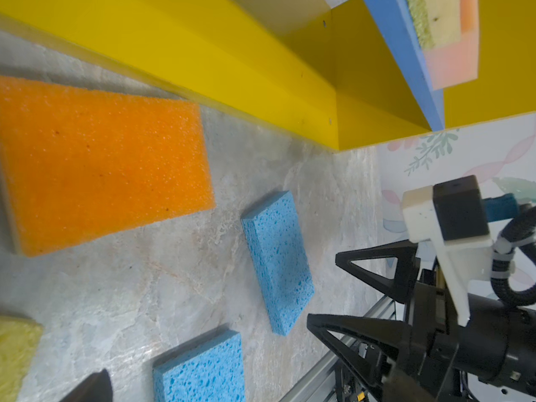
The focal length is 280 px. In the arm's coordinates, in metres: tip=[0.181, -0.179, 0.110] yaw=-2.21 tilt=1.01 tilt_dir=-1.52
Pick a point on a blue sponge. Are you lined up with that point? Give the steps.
Blue sponge: at (272, 230)
Going straight down, the gripper lands at: (99, 335)
Offset right in the picture ≈ 0.152 m
Offset up in the picture ≈ 0.064 m
Picture right, in the arm's axes = (cos(yaw), sin(yaw)) = (cos(-2.21), sin(-2.21)) = (-0.597, -0.803)
Picture up, in the arm's axes = (-sin(yaw), cos(yaw)) = (0.803, -0.597)
Move = offset right * picture right + offset up * picture up = 0.152 * (-0.597, -0.803) + 0.064 * (0.803, -0.597) = (-0.039, -0.160) m
Goal = tip + move = (0.181, -0.179) + (-0.039, -0.160) = (0.142, -0.339) m
Distance to move = sqrt((-0.039)^2 + (-0.160)^2) = 0.165 m
Lined up (within 0.02 m)? 0.165 >= 0.02, so no
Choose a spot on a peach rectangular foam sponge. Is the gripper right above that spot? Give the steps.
Peach rectangular foam sponge: at (102, 161)
Going straight down, the gripper lands at: (99, 335)
Offset right in the picture ≈ -0.012 m
Offset up in the picture ≈ 0.085 m
Picture right, in the arm's axes = (cos(yaw), sin(yaw)) = (cos(-2.21), sin(-2.21)) = (-0.597, -0.803)
Picture up, in the arm's axes = (-sin(yaw), cos(yaw)) = (0.803, -0.597)
Move = offset right * picture right + offset up * picture up = -0.012 * (-0.597, -0.803) + 0.085 * (0.803, -0.597) = (0.075, -0.041) m
Goal = tip + move = (0.181, -0.179) + (0.075, -0.041) = (0.256, -0.220) m
Distance to move = sqrt(0.075^2 + (-0.041)^2) = 0.085 m
Lined up (within 0.02 m)? 0.085 >= 0.02, so no
